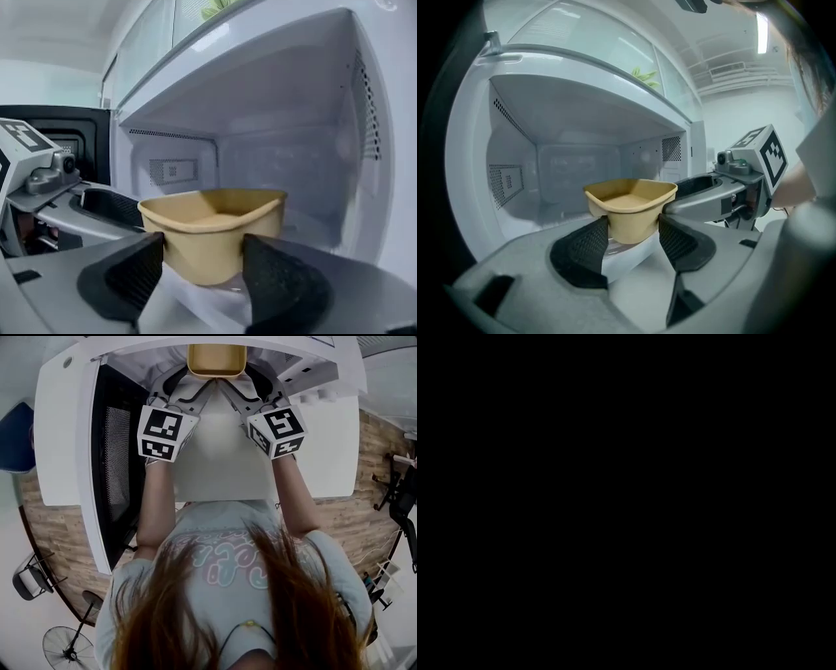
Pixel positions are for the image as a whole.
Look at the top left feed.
Q: depth of the point at (223, 24)
(in inches) Leave out the unit.
A: 2.9
Q: Depth of the point at (154, 274) from the viewer in inches? Leave out the unit.
A: 3.1
Q: The sticker at (173, 169) or the microwave at (296, 136): which one is farther away from the camera?
A: sticker
Q: Please determine how far apart the microwave at (296, 136) and the point at (154, 274) are. (in inches) Leave out the unit.
A: 12.4
Q: What's the depth of the point at (206, 197) in this frame in inches? Leave out the unit.
A: 7.0
Q: Which object, the point at (313, 117) or the point at (158, 191), has more distance to the camera?
A: point at (158, 191)
Q: I need to know: is the point at (138, 139) nearer the camera than the point at (144, 280) is?
A: no
Q: Estimate the real-world distance between the sticker at (173, 169) and the point at (223, 24). (in inches) Leave out the unit.
A: 11.5
